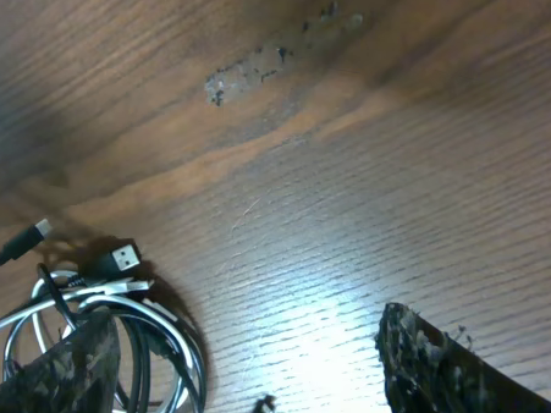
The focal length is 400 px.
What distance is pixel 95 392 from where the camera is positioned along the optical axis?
0.264 feet

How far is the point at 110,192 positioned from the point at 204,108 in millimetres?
75

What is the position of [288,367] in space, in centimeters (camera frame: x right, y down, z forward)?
(0.7, 8.9, 22.0)

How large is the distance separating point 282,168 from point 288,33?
0.211ft

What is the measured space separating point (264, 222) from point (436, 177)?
8.5 cm

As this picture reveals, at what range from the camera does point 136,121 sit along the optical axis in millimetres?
213

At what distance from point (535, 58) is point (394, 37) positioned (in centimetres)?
5.8

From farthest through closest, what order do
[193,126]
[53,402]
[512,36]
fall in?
1. [193,126]
2. [512,36]
3. [53,402]

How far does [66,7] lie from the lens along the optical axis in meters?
0.210

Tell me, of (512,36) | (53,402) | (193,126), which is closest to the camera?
(53,402)

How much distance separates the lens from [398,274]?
0.656ft

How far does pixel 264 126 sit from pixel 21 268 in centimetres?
18.5

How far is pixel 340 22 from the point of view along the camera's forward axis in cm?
18.6

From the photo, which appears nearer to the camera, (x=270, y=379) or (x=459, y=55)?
(x=459, y=55)

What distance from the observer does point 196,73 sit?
202 millimetres

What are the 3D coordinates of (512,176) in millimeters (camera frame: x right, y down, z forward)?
(104, -13, 184)

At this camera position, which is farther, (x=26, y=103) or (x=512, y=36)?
(x=26, y=103)

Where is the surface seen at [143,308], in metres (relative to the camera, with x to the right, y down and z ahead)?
(-0.074, 0.057, 0.215)

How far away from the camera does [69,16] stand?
0.690 ft

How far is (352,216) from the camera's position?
0.655 ft

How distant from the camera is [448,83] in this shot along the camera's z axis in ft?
0.597

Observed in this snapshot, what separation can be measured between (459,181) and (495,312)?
64mm
